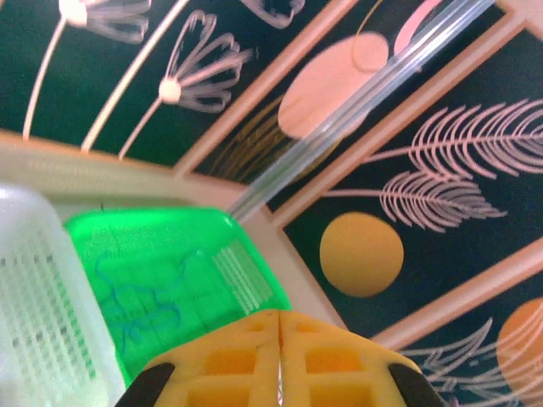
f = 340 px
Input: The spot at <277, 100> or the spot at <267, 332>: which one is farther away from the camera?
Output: the spot at <277, 100>
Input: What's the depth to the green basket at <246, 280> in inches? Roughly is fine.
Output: 26 inches.
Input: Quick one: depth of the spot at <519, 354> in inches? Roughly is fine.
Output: The depth is 23 inches.
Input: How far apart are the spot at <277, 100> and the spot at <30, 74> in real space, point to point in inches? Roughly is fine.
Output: About 14 inches apart.
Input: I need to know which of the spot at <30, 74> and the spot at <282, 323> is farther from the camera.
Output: The spot at <30, 74> is more distant.
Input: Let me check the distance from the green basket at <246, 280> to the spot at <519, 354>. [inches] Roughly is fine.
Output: 19 inches
